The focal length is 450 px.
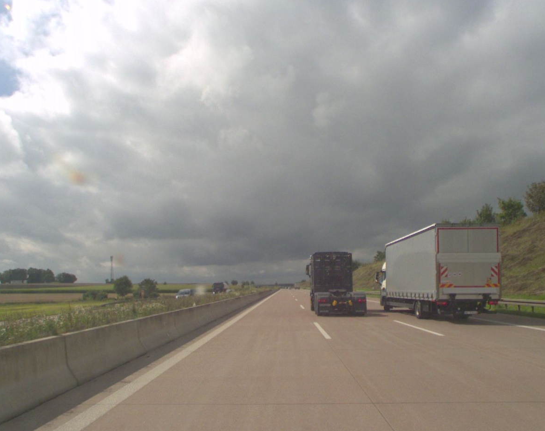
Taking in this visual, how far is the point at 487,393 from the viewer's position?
5.96 metres

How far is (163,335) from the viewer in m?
12.1

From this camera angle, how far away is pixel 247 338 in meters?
13.0

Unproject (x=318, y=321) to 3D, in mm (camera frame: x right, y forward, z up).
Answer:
(1978, 19062, -4546)

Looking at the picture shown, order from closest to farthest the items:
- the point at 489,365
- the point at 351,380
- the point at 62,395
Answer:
1. the point at 62,395
2. the point at 351,380
3. the point at 489,365

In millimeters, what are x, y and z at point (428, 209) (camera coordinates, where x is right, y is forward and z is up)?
(5830, 17001, 145)

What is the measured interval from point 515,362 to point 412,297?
12481 millimetres

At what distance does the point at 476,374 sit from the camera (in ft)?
23.9

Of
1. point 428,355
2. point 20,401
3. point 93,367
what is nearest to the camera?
point 20,401

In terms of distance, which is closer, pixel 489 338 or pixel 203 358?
pixel 203 358

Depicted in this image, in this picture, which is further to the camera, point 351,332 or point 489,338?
point 351,332

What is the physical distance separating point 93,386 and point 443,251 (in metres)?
13.9

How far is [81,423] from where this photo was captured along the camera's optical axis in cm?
484

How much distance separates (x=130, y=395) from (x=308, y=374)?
295cm

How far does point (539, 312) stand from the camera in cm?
2059

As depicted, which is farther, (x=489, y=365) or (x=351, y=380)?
(x=489, y=365)

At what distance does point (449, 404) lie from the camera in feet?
17.6

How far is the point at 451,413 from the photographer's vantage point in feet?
16.4

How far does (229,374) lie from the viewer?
298 inches

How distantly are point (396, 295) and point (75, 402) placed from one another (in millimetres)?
19978

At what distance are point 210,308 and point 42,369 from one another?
14263 millimetres

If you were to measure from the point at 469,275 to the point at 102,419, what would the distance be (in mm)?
14719

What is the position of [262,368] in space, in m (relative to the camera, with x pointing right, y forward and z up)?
(-0.19, 8.20, -2.85)
